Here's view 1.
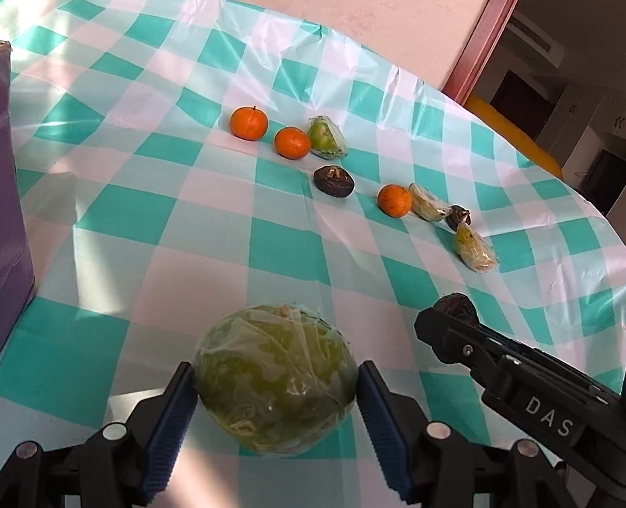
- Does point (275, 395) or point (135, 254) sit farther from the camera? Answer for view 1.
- Point (135, 254).
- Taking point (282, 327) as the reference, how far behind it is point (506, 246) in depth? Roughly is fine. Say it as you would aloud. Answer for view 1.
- Twenty-nine centimetres.
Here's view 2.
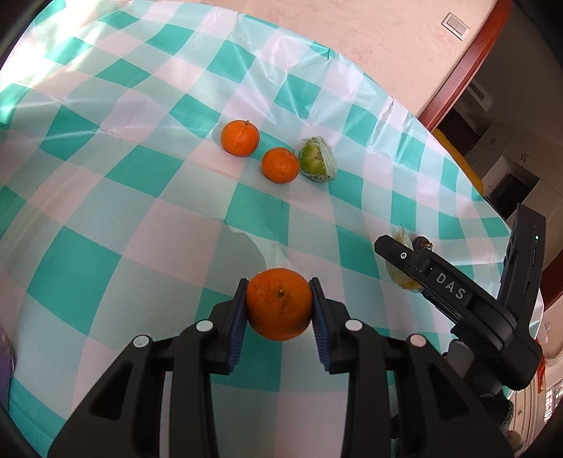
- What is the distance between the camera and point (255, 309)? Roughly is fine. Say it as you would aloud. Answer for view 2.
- Ten centimetres.
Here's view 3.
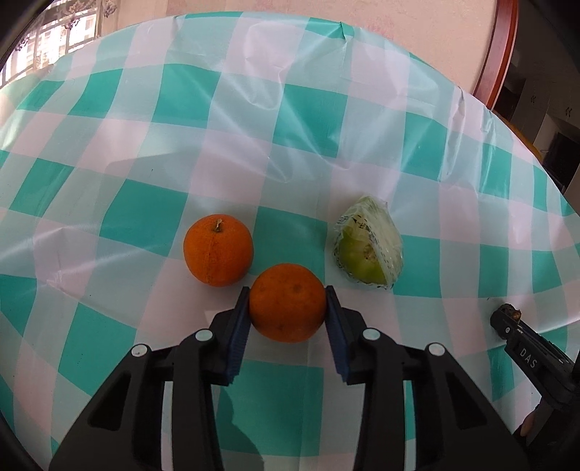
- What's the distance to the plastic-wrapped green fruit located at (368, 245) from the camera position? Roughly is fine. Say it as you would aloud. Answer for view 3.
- Thirteen centimetres.
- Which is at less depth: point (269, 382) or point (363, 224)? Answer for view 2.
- Point (269, 382).
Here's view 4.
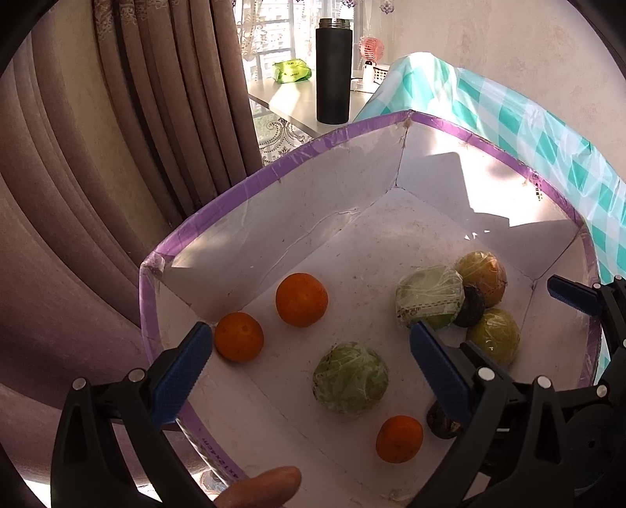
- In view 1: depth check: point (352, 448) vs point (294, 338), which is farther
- Point (352, 448).
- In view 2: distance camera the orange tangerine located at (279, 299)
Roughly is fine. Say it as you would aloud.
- Ten centimetres.
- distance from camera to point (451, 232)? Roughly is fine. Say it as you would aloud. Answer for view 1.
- Forty-one centimetres.
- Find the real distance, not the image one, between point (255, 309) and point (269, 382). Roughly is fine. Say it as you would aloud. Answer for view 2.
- Five centimetres.
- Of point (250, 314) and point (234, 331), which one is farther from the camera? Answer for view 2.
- Point (250, 314).
